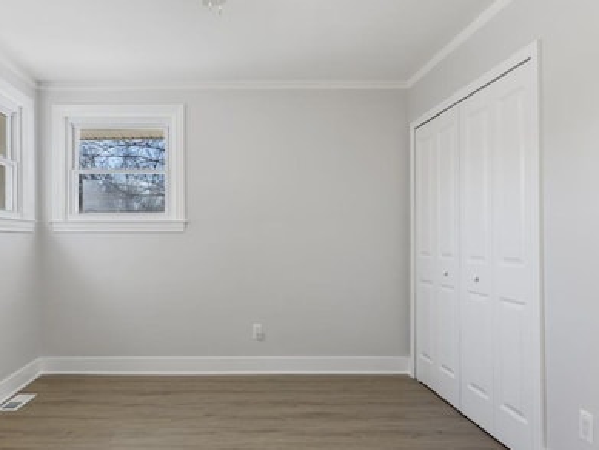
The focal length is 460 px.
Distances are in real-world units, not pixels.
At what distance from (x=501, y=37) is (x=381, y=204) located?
1620 millimetres

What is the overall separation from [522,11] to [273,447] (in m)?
2.65

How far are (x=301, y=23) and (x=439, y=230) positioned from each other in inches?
68.7

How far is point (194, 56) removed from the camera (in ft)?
10.7

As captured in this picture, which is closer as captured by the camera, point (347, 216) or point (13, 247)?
point (13, 247)

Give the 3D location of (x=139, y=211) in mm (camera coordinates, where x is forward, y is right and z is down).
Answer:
(3841, -1412, -115)

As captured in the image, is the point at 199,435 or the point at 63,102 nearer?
the point at 199,435

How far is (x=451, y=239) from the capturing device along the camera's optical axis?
3.32m

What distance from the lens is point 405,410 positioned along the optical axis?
3.17 meters

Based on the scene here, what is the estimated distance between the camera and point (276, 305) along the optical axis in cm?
390

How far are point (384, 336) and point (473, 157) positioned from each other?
5.64 ft

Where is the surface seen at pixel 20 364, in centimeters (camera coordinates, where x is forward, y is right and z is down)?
(326, -218, 109)

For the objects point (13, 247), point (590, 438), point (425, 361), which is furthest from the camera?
point (425, 361)

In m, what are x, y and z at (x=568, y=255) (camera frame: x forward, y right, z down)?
(2.22, 1.17, 0.14)

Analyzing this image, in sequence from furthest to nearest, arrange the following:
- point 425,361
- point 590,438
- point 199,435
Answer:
point 425,361, point 199,435, point 590,438

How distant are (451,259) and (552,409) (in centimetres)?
120

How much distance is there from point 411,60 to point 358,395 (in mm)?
2524

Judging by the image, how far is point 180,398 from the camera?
10.5ft

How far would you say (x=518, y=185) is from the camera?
2.60 metres

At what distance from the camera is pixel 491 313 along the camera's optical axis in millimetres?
2823

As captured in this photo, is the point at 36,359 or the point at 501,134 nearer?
the point at 501,134

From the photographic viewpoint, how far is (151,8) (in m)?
2.54

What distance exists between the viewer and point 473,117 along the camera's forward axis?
10.0ft
